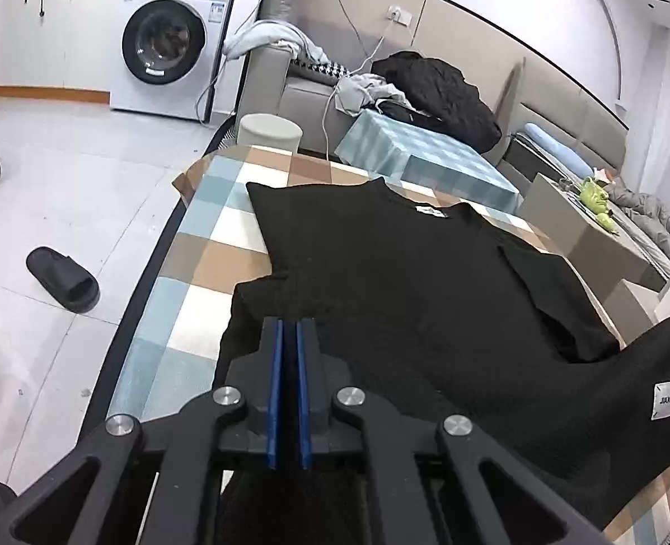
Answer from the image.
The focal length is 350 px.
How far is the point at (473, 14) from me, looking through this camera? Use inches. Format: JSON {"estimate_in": 83.3}
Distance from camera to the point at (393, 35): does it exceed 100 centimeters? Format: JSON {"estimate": true}
